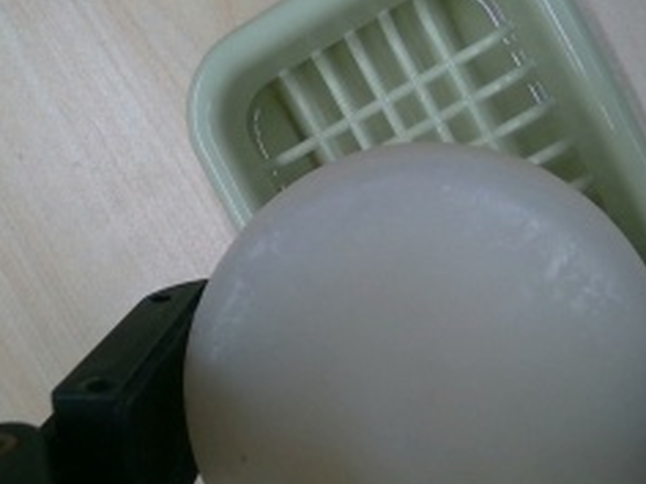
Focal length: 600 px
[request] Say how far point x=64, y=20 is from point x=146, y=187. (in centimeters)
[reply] around 5.0 cm
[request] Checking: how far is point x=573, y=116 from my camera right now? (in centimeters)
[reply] around 12.6 cm
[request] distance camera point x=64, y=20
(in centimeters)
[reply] around 16.9 cm
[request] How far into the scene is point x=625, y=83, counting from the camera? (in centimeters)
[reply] around 14.9 cm
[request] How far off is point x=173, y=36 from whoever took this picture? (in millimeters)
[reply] around 165 mm
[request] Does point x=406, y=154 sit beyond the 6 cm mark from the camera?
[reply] yes
